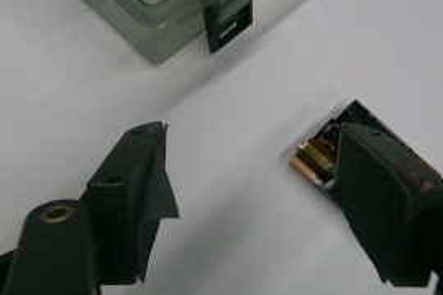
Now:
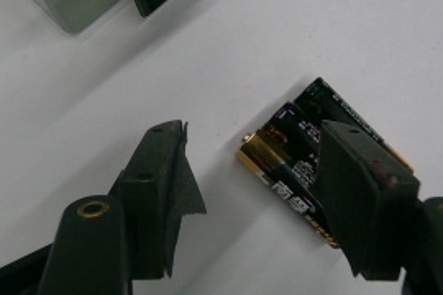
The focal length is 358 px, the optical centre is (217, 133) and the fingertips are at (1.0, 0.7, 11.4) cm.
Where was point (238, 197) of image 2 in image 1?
[293, 197]
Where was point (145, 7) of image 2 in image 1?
[215, 44]
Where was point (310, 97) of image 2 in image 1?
[351, 114]
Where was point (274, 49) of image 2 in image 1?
[316, 80]
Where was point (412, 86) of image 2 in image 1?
[431, 109]
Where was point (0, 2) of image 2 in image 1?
[97, 41]
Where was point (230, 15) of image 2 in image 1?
[278, 54]
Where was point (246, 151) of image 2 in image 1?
[301, 156]
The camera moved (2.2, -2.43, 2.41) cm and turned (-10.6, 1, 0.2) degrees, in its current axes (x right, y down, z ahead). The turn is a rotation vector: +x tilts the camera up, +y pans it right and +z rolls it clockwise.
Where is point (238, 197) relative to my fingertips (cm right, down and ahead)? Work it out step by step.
Same point in image 1: (293, 197)
Lens distortion: small
Corrected for the turn = (293, 197) rotated by (10.6, -1, -0.2) degrees = (285, 130)
Shift in y = 130 - 197 = -67 px
Pixels from centre = 130 - 133 = -3 px
Depth = (focal length * move down - pixels from centre * move ahead) / shift = (358 * (-2.43) - (-3) * 2.41) / (-67) = (-869.94 - (-7.23)) / (-67) = -862.71 / (-67) = 12.9 cm
Right of the camera = (x - centre x) * depth / focal length = (238 - 217) * 12.9 / 358 = 0.8 cm
Down from the camera = (y - centre y) * depth / focal length = (197 - 133) * 12.9 / 358 = 2.3 cm
From the fingertips = (right, down, depth) - fingertips = (0.8, 2.3, 12.9) - (1.0, 0.7, 11.4) = (-0.2, 1.6, 1.5) cm
Between the fingers? no
